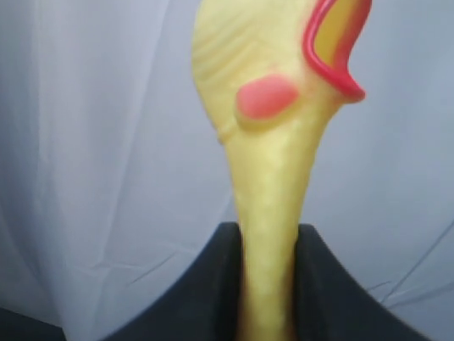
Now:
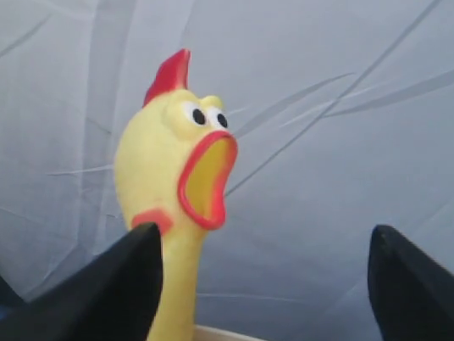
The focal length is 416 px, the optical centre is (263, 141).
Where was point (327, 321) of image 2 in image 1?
out of view
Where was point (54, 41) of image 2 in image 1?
[176, 268]
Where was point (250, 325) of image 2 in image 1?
out of view
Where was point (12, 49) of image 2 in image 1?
[147, 274]
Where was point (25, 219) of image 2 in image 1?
out of view
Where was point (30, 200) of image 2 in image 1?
out of view
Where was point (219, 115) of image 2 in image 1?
moved
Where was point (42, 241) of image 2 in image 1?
out of view
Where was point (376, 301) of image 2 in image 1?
on the gripper
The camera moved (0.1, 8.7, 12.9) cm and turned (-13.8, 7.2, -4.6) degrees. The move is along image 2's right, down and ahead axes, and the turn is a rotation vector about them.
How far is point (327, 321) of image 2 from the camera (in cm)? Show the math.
Match in image 1: out of view, so can't triangulate
Depth by eye ~ 49.6 cm
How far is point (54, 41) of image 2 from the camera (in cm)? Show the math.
Match in image 1: (176, 268)
Lens distortion: small
With the camera's turn undone = (176, 268) rotated by (13.8, -7.2, 4.6) degrees = (118, 157)
Parallax in y = 157 - 41 = 116 px
Pixels from centre = 157 - 141 = 16 px
Depth = (focal length * move down - pixels from centre * move ahead) / parallax = (416 * 8.7 - 16 * 12.9) / 116 = (3619.2 - 206.4) / 116 = 3412.8 / 116 = 29.4 cm
